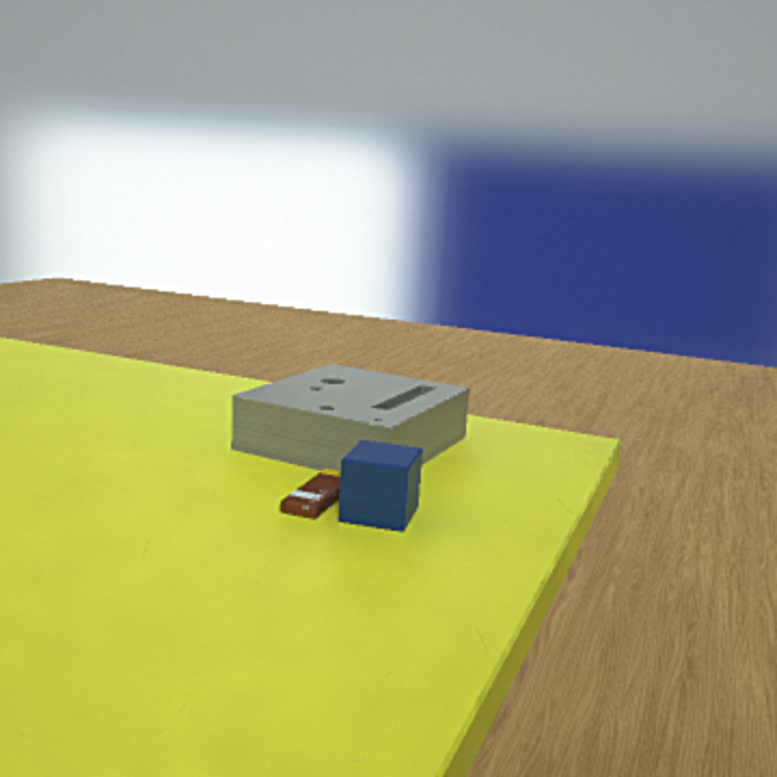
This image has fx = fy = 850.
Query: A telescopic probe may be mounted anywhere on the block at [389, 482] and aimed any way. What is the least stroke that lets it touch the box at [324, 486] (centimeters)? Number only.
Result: 1.0
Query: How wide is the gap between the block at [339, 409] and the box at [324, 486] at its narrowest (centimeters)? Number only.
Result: 1.1
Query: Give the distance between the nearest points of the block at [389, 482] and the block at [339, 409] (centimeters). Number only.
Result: 3.2
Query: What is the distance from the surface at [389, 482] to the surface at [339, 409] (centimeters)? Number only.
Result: 12.5
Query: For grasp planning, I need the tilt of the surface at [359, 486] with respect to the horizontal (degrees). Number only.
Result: 90
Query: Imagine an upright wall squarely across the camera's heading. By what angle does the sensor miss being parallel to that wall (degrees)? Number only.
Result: 14
